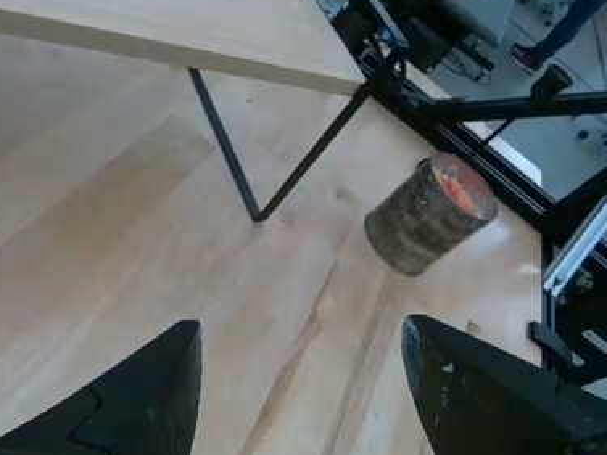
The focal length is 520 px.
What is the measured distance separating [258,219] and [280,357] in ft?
0.392

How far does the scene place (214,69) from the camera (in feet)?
0.891

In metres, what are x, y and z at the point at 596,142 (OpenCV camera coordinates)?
(2.148, -0.627, 4.094)

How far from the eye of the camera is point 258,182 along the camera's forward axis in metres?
0.456

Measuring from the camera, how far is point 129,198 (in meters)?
0.367

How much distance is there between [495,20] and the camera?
0.983 metres

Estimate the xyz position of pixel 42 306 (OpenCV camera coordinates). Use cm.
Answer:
(-15.0, 4.5, 28.3)

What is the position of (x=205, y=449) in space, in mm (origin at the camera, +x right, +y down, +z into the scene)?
(-56, 127, 288)

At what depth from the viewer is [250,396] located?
32.6 cm

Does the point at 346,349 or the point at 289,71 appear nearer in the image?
the point at 289,71

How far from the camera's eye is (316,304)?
0.408m

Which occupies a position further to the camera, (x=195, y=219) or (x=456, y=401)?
(x=195, y=219)

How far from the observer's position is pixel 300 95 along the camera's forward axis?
1.918 ft

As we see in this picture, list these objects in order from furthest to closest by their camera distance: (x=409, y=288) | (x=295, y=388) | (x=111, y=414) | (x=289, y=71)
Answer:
(x=409, y=288) → (x=295, y=388) → (x=289, y=71) → (x=111, y=414)

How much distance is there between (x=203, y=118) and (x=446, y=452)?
1.375ft

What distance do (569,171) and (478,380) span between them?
3.663 metres

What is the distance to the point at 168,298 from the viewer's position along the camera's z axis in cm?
33.5

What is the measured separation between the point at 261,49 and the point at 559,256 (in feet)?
1.680

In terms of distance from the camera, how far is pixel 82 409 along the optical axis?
6.4 cm

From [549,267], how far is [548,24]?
4168 mm

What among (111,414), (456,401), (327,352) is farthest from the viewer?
(327,352)

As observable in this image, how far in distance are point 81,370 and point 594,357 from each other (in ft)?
2.445

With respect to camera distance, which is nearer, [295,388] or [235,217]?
[295,388]
